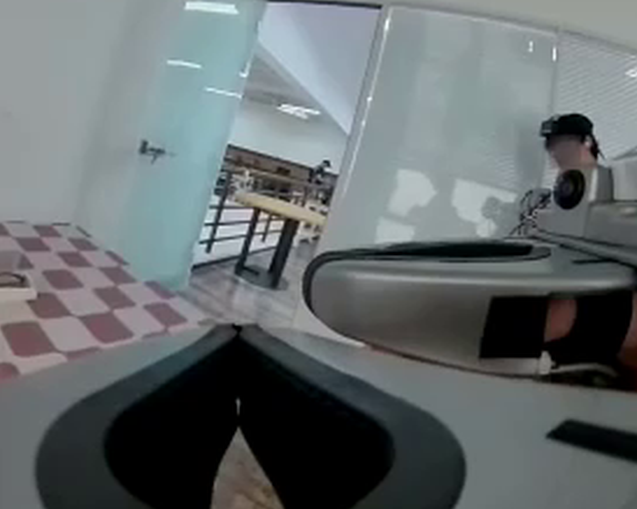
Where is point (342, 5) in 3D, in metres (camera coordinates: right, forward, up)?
(0.257, 2.132, 1.742)

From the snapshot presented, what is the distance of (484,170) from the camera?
6.966 ft

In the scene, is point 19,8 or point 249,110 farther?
point 249,110

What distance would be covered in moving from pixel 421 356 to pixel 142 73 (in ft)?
6.409

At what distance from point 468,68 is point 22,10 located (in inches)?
97.01

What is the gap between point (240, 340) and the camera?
107mm

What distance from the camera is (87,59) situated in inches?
46.76

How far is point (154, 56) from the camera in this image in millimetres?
1538

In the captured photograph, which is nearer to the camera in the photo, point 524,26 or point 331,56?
point 524,26

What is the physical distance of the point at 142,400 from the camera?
68mm

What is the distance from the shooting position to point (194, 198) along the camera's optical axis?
7.587 feet

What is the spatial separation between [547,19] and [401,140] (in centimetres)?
125.6

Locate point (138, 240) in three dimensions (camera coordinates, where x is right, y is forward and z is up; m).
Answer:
(-1.061, 1.935, 0.044)

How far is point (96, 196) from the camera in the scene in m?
1.587

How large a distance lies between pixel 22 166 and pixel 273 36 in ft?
8.477

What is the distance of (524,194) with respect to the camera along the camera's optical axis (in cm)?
208.8

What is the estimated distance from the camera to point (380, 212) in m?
2.302

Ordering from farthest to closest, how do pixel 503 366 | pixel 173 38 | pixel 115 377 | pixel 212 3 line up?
pixel 212 3 → pixel 173 38 → pixel 503 366 → pixel 115 377

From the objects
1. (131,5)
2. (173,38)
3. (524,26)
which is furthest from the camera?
(524,26)

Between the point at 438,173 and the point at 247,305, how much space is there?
70.12 inches

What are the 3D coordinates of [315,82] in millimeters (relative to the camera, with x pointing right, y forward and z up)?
(18, 3081, 1609)

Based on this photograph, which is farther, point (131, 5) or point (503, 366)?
point (131, 5)

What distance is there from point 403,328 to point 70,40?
1702 mm
